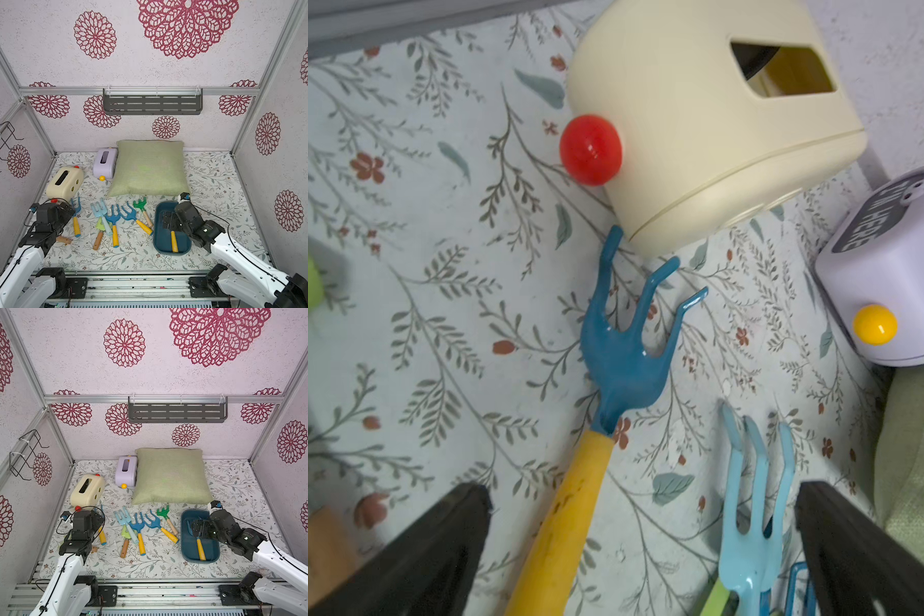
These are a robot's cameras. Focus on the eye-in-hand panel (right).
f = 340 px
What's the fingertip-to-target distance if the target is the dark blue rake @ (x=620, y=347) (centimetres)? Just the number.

9.8

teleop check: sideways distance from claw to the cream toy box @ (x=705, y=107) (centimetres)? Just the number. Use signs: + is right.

+2.3

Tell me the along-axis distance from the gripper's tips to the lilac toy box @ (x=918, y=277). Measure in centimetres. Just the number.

17.5

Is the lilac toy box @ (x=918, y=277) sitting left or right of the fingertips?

right

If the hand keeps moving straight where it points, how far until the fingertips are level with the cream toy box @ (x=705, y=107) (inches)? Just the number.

4.3

